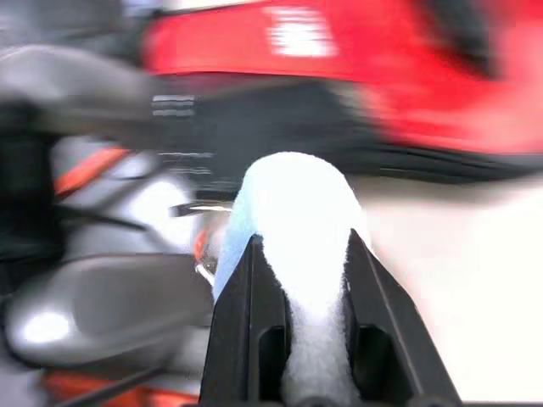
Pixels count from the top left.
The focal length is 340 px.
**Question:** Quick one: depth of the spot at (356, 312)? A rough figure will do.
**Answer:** 0.06 m

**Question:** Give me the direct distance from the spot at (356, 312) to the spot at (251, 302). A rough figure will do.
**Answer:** 0.02 m

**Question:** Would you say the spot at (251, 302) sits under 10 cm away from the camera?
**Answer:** yes

